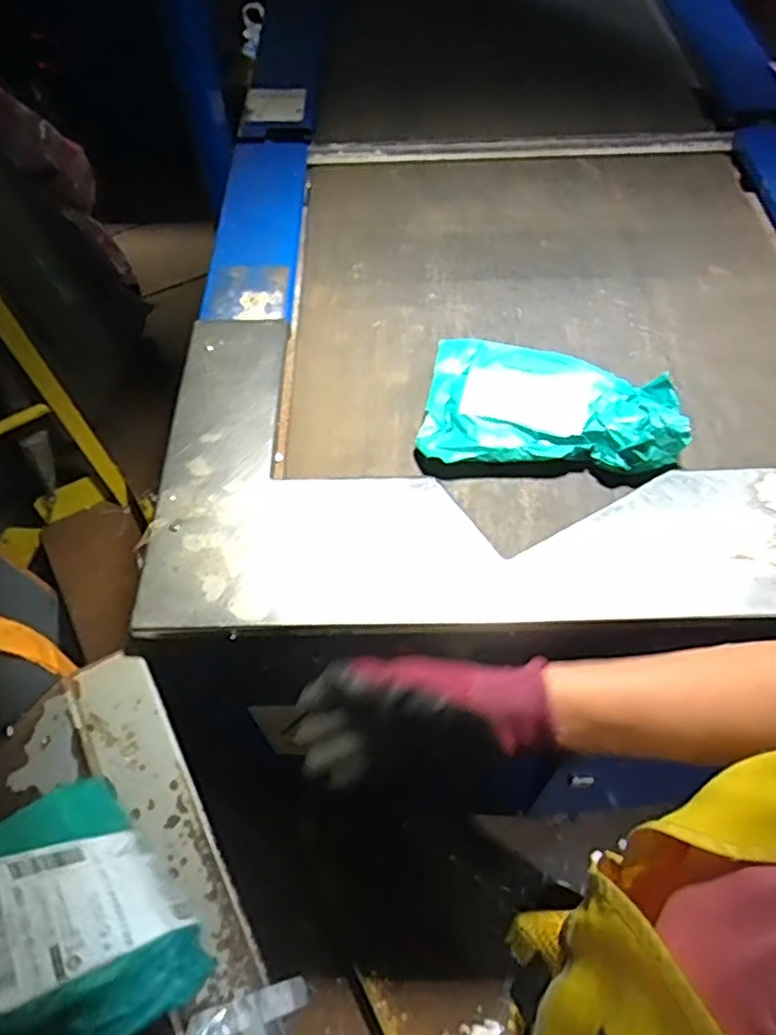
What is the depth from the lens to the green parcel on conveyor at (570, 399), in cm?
73.5
